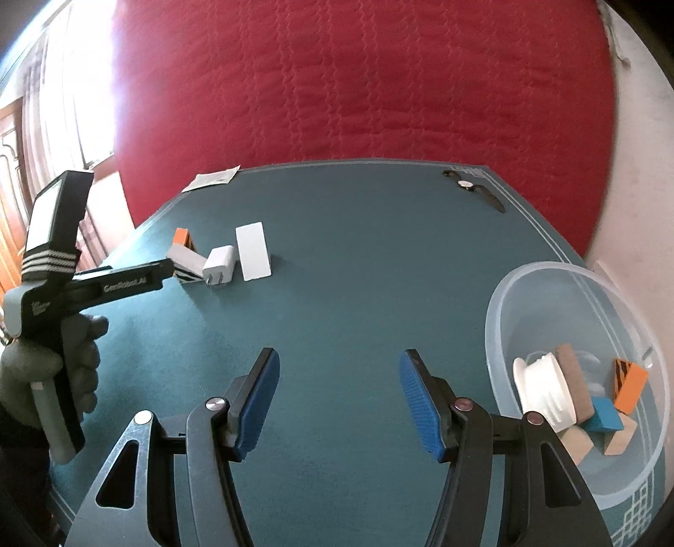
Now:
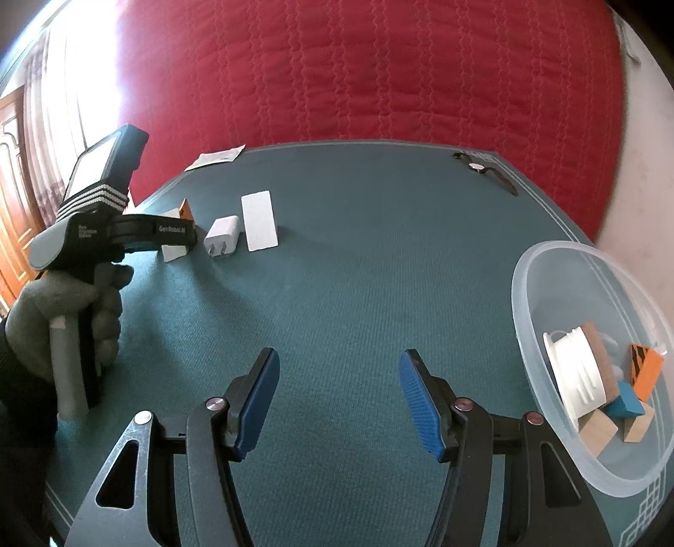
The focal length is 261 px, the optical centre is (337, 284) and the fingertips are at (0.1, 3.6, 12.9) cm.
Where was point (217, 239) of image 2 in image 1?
[214, 270]
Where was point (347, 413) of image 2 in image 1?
[336, 427]
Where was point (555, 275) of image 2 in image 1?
[536, 297]
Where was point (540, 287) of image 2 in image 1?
[519, 310]
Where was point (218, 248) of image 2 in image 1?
[216, 278]
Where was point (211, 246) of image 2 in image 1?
[209, 276]
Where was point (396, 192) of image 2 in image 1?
[384, 217]
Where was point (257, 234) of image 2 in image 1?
[251, 265]
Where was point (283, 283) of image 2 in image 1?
[275, 312]
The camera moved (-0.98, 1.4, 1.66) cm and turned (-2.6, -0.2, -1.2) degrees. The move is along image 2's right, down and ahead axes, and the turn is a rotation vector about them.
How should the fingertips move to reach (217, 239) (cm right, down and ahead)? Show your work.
Match in image 1: (214, 270)
Lens distortion: too large to triangulate
Estimated depth ≈ 22.4 cm
Right of the camera ≈ -11.3 cm
Down from the camera ≈ -4.2 cm
Offset = (right, down, depth) - fingertips = (-11.3, -4.2, 22.4) - (0.1, 3.6, 12.9) = (-11.4, -7.8, 9.5) cm
Between the fingers? no
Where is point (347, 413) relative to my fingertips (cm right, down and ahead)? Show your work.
Match in image 1: (336, 427)
Lens distortion: too large to triangulate
Estimated depth ≈ 12.5 cm
Right of the camera ≈ 0.6 cm
Down from the camera ≈ 6.8 cm
Offset = (right, down, depth) - fingertips = (0.6, 6.8, 12.5) - (0.1, 3.6, 12.9) = (0.5, 3.2, -0.4) cm
Between the fingers? no
